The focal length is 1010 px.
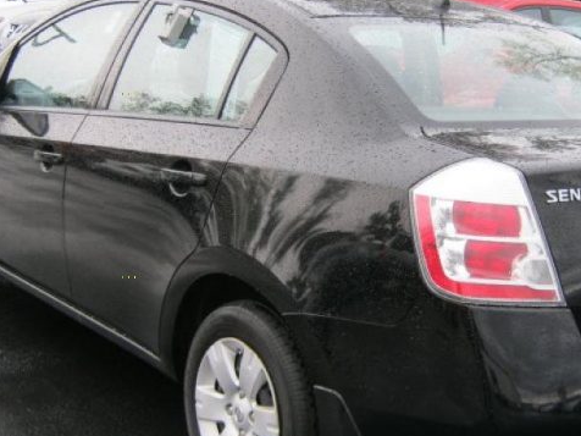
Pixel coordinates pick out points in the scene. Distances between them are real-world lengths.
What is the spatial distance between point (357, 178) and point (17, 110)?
2.27 meters

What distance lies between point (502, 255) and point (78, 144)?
2.03 m

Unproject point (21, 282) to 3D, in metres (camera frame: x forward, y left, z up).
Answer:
(4.63, 1.20, -0.29)

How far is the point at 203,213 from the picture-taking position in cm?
336

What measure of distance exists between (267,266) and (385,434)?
0.62 metres

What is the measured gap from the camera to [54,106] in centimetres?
441

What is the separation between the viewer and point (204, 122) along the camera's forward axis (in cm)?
353

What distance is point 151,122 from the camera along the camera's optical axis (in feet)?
12.3

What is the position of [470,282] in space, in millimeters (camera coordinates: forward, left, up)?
(2627, -472, -170)

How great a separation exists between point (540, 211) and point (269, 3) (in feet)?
4.57

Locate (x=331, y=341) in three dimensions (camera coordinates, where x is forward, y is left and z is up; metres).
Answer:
(2.86, -0.12, -0.35)

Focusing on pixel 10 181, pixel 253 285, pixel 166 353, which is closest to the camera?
pixel 253 285

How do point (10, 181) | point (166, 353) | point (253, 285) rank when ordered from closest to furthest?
point (253, 285)
point (166, 353)
point (10, 181)

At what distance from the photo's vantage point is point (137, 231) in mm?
3686

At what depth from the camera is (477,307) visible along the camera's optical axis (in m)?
2.60

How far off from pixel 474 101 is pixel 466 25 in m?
0.63

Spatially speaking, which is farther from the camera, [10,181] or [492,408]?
[10,181]

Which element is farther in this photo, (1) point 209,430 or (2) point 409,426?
(1) point 209,430

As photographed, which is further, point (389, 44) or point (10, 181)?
point (10, 181)

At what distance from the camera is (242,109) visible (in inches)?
135

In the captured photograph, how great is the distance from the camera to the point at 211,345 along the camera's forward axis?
3.35m

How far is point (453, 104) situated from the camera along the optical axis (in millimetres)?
3267

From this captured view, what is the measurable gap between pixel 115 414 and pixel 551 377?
6.81 ft
